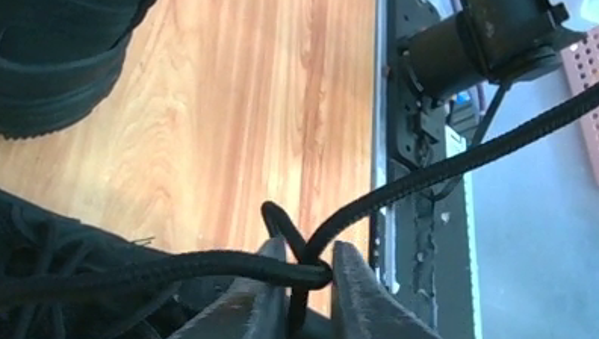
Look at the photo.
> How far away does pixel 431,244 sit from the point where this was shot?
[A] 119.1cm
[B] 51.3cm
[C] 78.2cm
B
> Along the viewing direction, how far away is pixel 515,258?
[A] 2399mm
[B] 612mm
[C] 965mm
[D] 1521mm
B
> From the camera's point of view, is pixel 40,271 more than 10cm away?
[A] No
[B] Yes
B
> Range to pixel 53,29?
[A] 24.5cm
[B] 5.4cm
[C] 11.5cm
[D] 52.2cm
A
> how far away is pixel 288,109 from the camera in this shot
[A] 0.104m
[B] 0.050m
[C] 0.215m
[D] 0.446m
D
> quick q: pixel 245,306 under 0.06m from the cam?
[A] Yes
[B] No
B
